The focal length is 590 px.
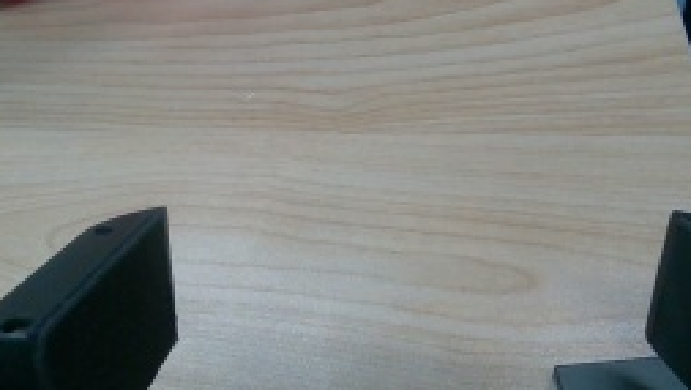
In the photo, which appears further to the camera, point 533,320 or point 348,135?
point 348,135

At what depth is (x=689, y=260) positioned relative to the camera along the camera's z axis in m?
0.086

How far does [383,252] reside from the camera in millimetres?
138

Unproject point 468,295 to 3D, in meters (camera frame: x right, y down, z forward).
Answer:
(0.026, 0.022, 0.126)

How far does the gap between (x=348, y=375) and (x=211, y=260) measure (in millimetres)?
48

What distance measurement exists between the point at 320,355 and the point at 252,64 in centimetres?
11.8

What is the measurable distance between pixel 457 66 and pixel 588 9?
0.165ft

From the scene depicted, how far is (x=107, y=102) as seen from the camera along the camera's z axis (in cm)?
20.5

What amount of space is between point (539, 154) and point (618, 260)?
37 mm

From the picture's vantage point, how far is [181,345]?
130 mm

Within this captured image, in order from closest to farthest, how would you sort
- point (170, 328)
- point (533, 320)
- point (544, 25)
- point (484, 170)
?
point (170, 328), point (533, 320), point (484, 170), point (544, 25)

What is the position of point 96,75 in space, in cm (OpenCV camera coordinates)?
(-9.1, -4.4, 22.0)

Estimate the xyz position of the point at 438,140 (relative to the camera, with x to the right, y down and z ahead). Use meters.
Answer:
(0.025, -0.015, 0.162)

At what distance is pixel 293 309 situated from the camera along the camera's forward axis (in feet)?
0.430

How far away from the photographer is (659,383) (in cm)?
9.9

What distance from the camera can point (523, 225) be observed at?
137 mm

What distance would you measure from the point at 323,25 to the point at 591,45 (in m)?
0.091

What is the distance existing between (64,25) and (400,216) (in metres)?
0.189

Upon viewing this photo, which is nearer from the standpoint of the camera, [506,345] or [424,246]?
[506,345]

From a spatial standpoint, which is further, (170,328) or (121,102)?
(121,102)

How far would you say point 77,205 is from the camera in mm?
169

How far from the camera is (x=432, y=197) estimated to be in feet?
0.484

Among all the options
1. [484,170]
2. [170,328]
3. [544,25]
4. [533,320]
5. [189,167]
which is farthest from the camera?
[544,25]
